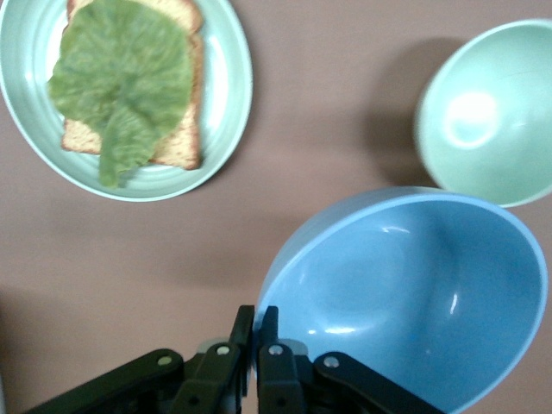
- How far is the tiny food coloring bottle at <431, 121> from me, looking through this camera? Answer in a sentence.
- I can't find the tiny food coloring bottle in this picture.
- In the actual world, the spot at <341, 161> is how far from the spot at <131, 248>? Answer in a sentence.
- The spot at <341, 161> and the spot at <131, 248> sit about 22.4 cm from each other.
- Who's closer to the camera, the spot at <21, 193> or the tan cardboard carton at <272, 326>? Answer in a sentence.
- The camera can't see the tan cardboard carton from here.
